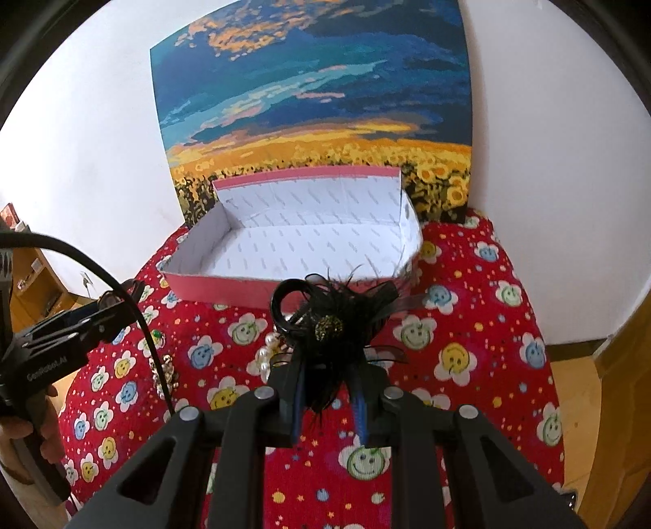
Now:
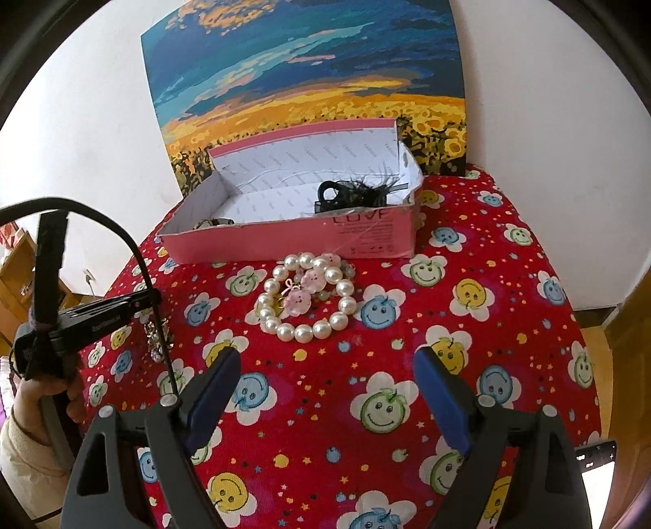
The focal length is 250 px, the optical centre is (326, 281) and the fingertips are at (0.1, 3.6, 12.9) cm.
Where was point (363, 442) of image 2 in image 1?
[348, 486]
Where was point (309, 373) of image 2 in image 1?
[304, 425]
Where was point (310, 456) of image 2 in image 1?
[303, 494]
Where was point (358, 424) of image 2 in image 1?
[344, 471]
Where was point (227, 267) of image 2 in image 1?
[229, 312]
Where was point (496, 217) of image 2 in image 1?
[490, 274]
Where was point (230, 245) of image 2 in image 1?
[232, 292]
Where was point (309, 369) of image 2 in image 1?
[304, 422]
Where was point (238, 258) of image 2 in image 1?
[239, 303]
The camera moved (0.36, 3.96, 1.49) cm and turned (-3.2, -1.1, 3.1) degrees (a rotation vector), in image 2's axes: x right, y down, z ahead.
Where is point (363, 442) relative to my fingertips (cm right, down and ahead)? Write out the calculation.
Match in image 1: (348, 486)
Lens distortion: too large to triangulate
Depth ~ 12.0 cm
Right of the camera ~ 2.1 cm
Down from the camera ~ 9.2 cm
From the fingertips = (right, down, depth) - fingertips = (2.1, 9.2, 12.0) - (0.1, 3.6, 12.9) = (2.0, 5.6, -0.9) cm
Would the fingertips close on that exact spot? no
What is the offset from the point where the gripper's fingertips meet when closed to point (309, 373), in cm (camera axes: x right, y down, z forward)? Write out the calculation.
Match in image 1: (304, 425)
Lens distortion: too large to triangulate
Depth ~ 15.8 cm
Right of the camera ~ -1.1 cm
Down from the camera ~ 6.1 cm
From the fingertips = (right, down, depth) - fingertips = (-1.1, 6.1, 15.8) - (0.1, 3.6, 12.9) = (-1.2, 2.5, 2.9) cm
Would the fingertips close on that exact spot? no
